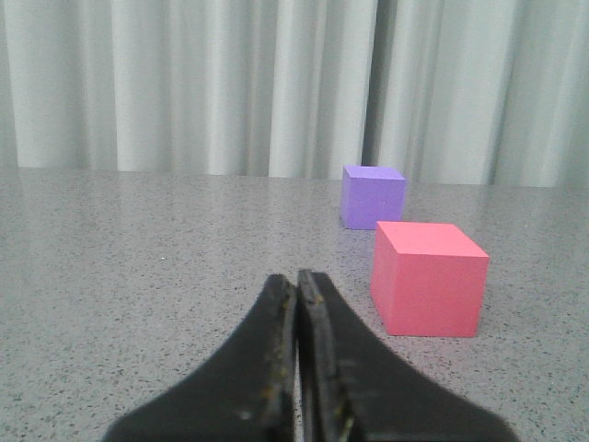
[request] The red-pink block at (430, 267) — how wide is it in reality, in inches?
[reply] About 3.2in.
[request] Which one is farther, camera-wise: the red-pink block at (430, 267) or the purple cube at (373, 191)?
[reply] The purple cube.
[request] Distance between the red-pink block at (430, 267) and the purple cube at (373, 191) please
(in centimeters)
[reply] About 20.6cm.
